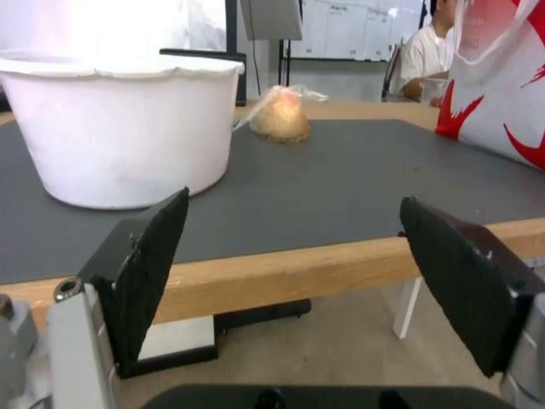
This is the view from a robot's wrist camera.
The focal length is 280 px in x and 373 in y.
How far does the camera sit from the surface at (127,147)?
[A] 0.24m [B] 0.16m
A

How far does the camera sit from the surface at (240,130)?
[A] 0.26m [B] 0.50m
B

How far does the camera sit from the surface at (276,166)?
[A] 2.88m [B] 1.46m [C] 0.74m [D] 0.38m
D

